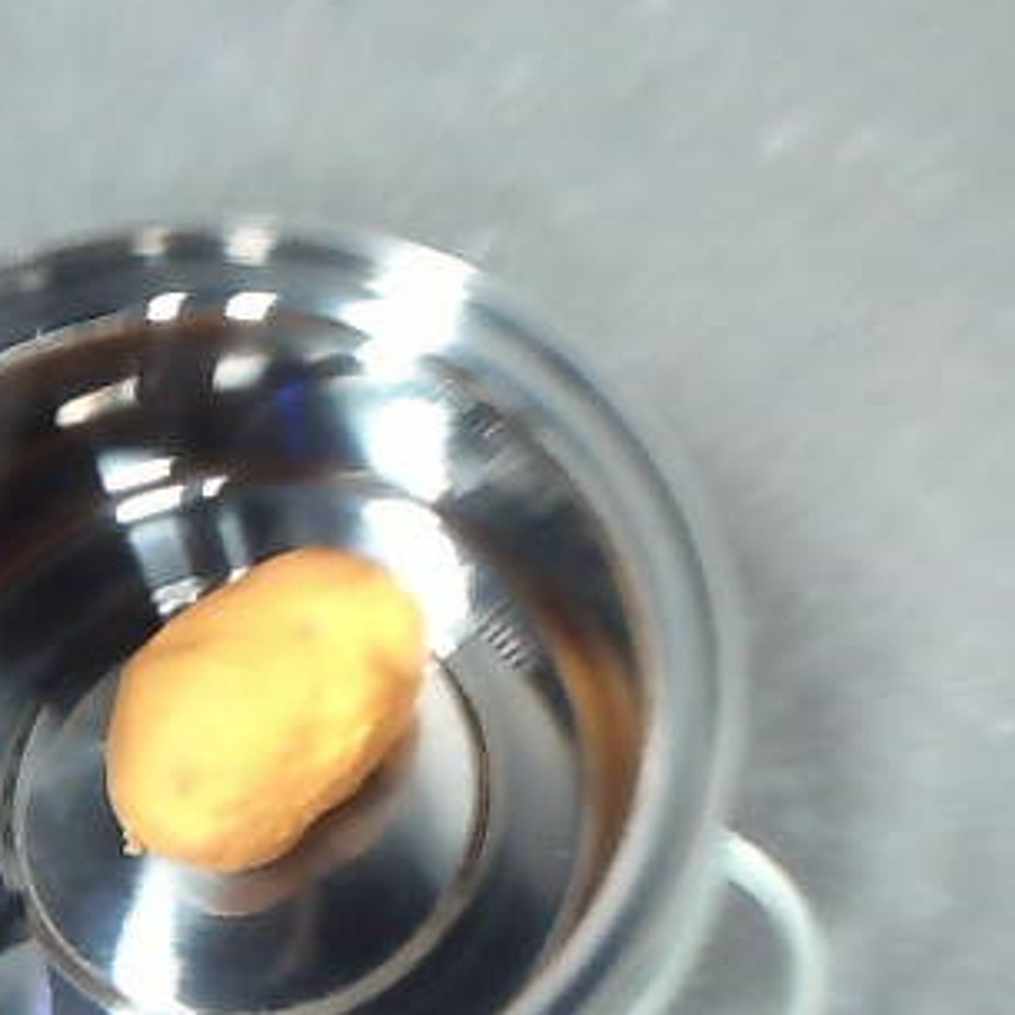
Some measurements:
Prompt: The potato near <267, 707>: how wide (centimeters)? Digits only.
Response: 6.3

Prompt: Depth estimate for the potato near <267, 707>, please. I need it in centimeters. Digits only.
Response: 36.4

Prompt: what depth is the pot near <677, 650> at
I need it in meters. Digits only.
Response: 0.348

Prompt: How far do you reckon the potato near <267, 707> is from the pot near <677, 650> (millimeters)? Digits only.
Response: 101

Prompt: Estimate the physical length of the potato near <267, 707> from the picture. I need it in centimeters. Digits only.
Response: 9.2

